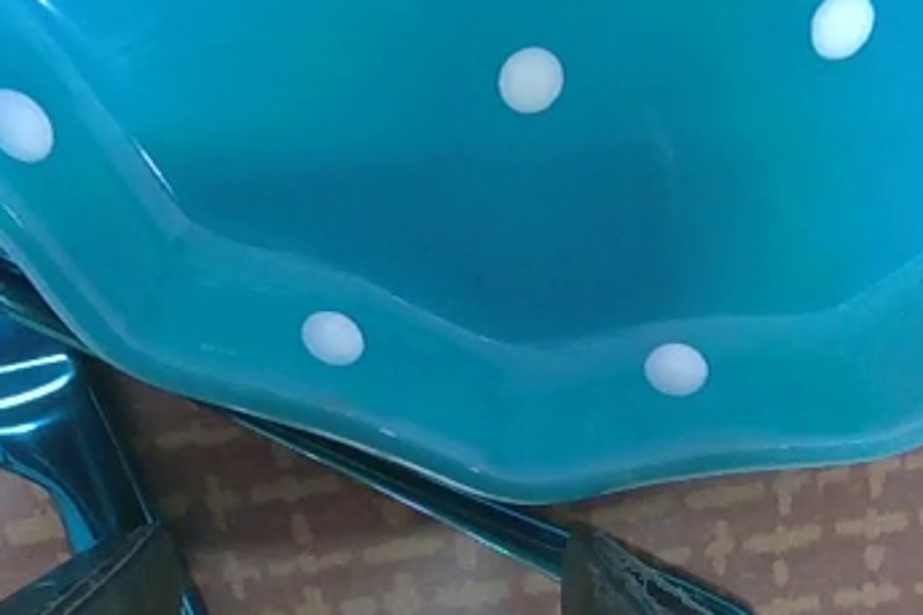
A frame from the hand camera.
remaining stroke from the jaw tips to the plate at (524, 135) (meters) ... 0.024
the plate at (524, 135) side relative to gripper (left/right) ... right
